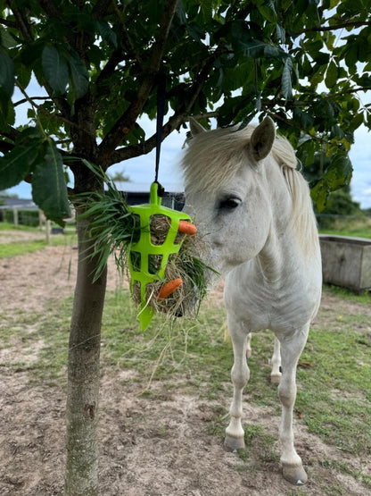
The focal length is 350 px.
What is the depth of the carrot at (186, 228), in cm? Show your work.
Edges: (178, 228), (196, 228)
Real span ≈ 6.7 cm
Span in the image = 196 − 178 = 18 px
Depth = focal length × real span / span in the image = 350 × 6.7 / 18 = 130.3 cm
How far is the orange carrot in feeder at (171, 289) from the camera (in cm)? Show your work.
Edges: (158, 297), (181, 279)
Real span ≈ 10.7 cm
Span in the image = √((181 − 158)² + (297 − 279)²) = 29 px
Depth = focal length × real span / span in the image = 350 × 10.7 / 29 = 129.1 cm
